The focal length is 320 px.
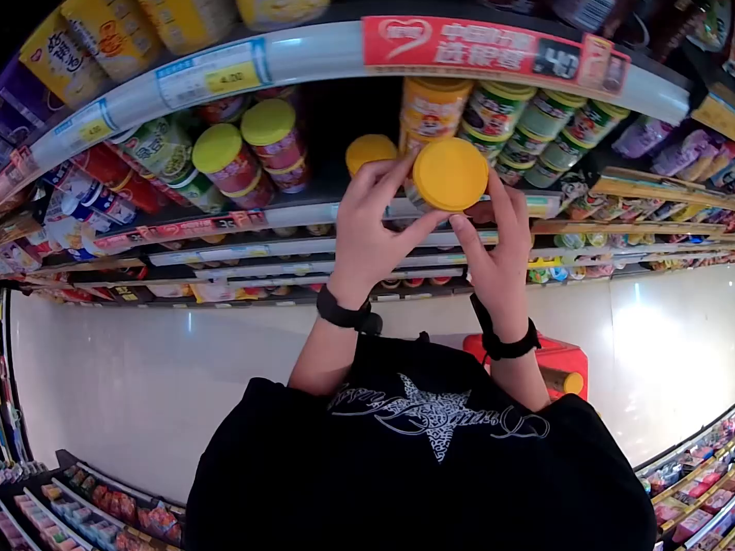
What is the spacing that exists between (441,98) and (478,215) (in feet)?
0.42

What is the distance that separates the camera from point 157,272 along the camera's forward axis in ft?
3.31

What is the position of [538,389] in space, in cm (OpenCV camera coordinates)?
(20.3, 14.0, 32.4)

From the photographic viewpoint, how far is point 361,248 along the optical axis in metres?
0.28

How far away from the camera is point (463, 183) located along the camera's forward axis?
253 mm

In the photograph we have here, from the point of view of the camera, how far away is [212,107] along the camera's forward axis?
29.5 centimetres

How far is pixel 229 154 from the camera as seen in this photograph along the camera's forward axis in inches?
12.56

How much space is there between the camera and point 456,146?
0.813 feet

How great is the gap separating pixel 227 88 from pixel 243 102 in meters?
0.16

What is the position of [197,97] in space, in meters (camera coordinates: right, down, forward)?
(-0.132, -0.132, 0.187)

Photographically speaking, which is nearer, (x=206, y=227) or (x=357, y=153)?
(x=357, y=153)

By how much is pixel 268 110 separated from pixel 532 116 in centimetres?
29.7

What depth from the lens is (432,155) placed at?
25.1cm

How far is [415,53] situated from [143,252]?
2.507 feet

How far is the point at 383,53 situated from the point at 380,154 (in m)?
0.21

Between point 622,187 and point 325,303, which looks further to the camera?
point 622,187

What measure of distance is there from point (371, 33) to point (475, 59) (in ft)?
0.23

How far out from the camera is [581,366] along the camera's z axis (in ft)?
2.80

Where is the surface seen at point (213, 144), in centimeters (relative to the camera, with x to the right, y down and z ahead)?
(-18.3, -15.0, 31.4)

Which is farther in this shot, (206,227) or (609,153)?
(206,227)

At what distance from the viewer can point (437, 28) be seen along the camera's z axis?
0.493ft
